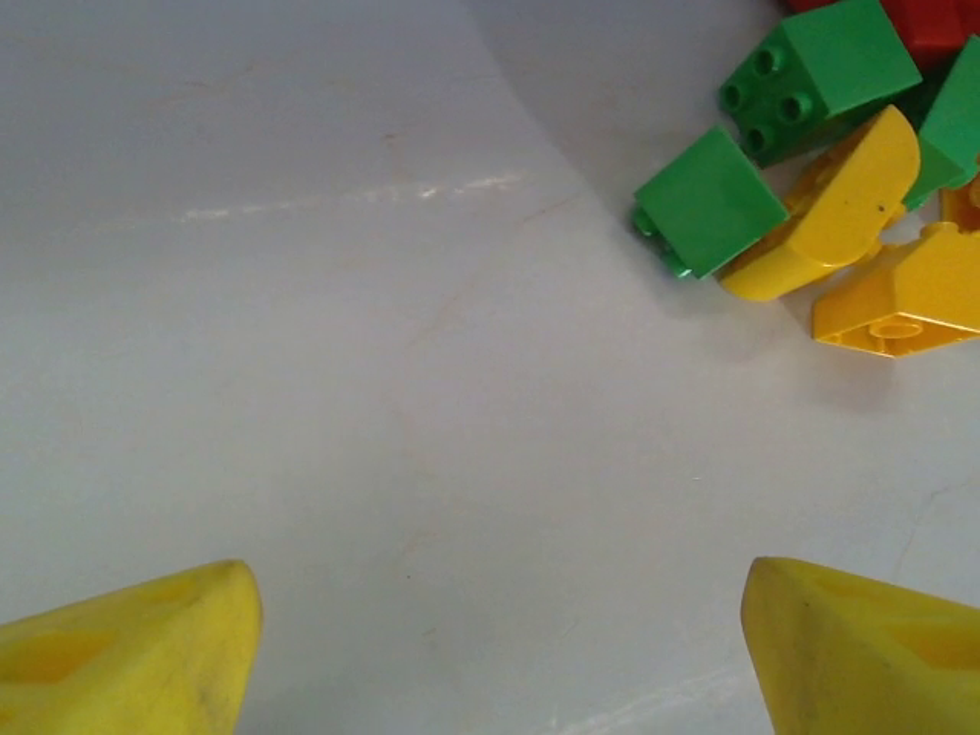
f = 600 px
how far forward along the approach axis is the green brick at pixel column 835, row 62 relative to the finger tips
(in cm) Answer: 12.5cm
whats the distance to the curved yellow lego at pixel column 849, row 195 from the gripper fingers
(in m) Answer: 0.144m
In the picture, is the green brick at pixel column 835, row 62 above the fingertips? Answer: yes
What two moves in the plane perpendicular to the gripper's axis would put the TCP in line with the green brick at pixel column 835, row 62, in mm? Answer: right 97mm, then up 77mm
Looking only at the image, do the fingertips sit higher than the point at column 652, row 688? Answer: yes
